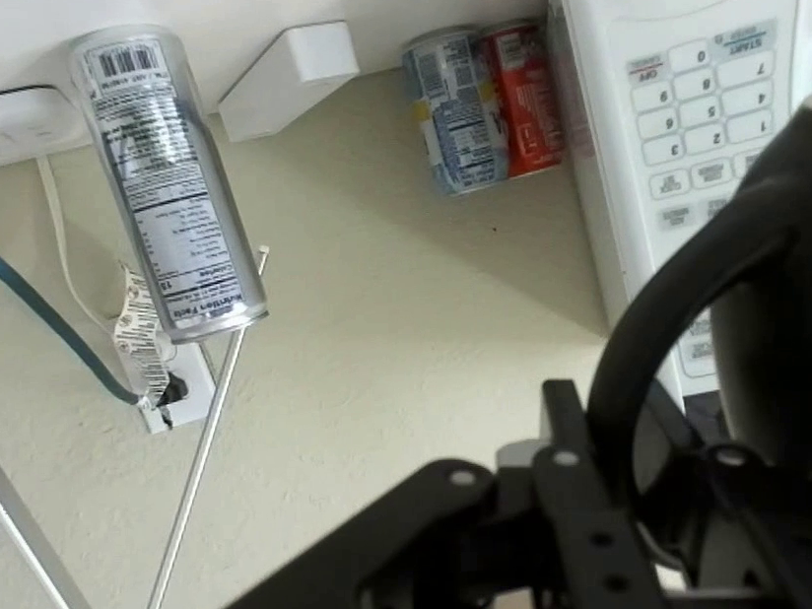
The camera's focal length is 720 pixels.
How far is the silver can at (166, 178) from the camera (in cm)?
33.9
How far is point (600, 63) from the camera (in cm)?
31.9
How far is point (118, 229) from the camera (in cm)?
63.8
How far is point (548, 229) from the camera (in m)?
0.701
